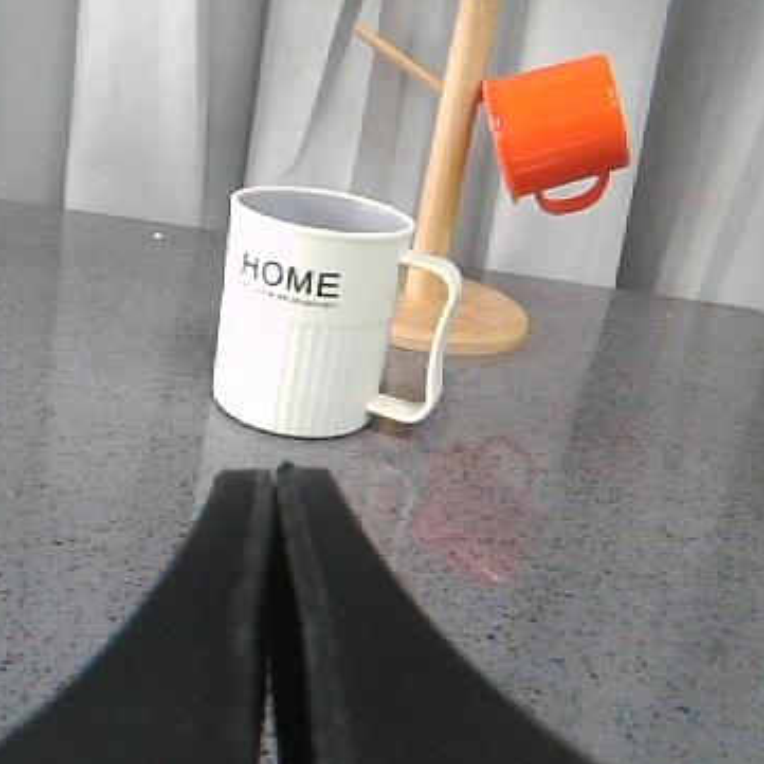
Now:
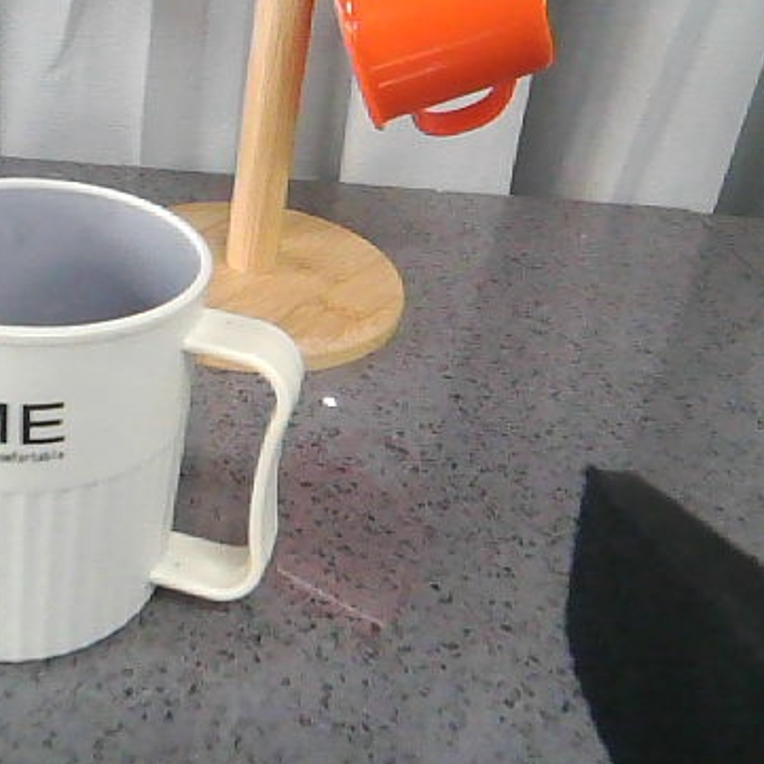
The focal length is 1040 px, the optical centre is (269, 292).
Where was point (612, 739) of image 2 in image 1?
on the gripper
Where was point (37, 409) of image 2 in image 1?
[327, 276]
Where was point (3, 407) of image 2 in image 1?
[310, 273]
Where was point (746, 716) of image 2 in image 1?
on the gripper
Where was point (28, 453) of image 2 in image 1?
[319, 302]
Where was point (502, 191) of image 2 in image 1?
[609, 284]
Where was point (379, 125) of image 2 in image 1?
[515, 202]
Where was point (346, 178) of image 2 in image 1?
[489, 267]
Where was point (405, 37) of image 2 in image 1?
[533, 139]
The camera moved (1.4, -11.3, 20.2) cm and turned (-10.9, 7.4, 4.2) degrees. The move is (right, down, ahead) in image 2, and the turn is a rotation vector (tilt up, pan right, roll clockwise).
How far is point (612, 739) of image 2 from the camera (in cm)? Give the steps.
In image 1: it moves with the camera, so can't triangulate
Depth ≈ 10.6 cm
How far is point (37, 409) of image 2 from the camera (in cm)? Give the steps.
In image 1: (327, 276)
Lens distortion: small
Corrected for the turn = (327, 276) rotated by (10.9, -7.4, -4.2) degrees = (183, 75)
Parallax in y = 75 - 409 = -334 px
Pixels from centre = 75 - 292 = -217 px
Depth = (focal length × move down - pixels from centre × move ahead) / parallax = (1040 × (-11.3) - (-217) × 20.2) / (-334) = (-11752 - (-4383.4)) / (-334) = -7368.6 / (-334) = 22.1 cm
